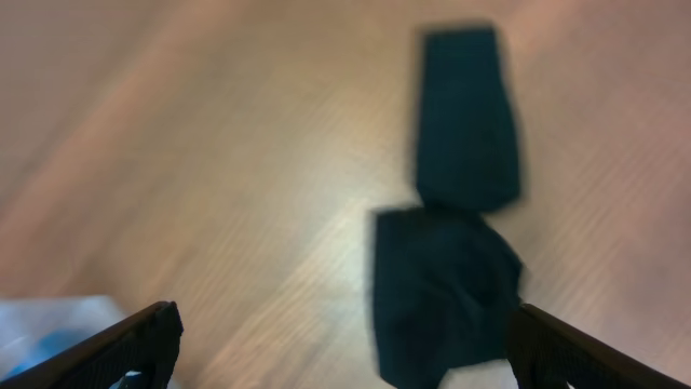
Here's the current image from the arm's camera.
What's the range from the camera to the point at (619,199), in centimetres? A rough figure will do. About 35 centimetres.
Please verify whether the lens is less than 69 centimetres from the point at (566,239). Yes.
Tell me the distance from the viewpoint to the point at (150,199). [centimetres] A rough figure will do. About 45 centimetres.
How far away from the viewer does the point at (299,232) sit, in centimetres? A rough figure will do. About 41 centimetres.
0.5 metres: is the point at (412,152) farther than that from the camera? No.
